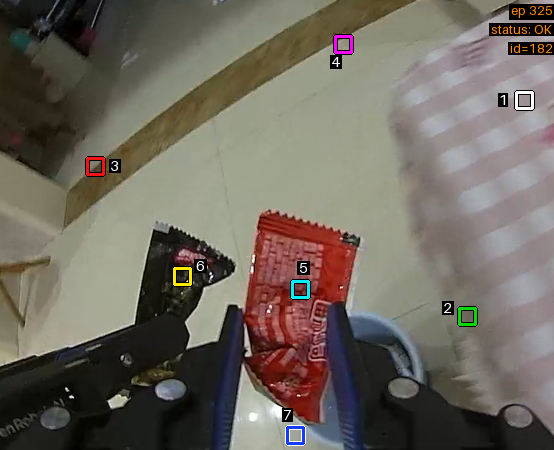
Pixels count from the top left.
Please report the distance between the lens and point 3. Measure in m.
1.858

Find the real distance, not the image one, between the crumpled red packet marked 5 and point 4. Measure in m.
1.343

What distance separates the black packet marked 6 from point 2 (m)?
0.158

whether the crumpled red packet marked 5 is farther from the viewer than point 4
No

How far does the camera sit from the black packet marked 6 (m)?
0.180

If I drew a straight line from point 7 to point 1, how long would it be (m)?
0.895

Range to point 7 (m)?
0.839

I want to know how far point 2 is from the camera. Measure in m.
0.197

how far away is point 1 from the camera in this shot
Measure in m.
0.162

